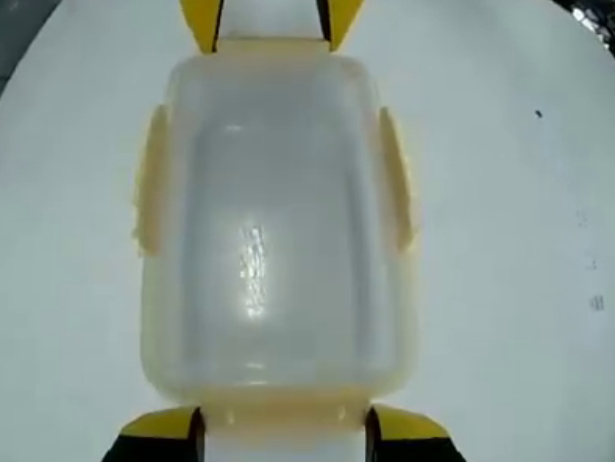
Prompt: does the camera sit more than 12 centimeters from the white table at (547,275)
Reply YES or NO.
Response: YES

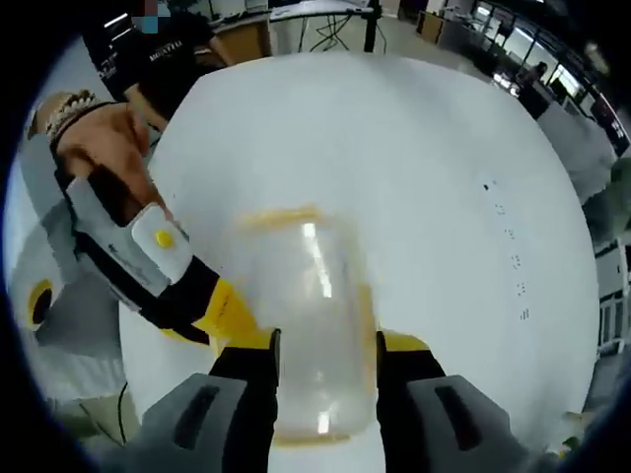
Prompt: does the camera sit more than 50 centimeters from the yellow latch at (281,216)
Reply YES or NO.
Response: NO

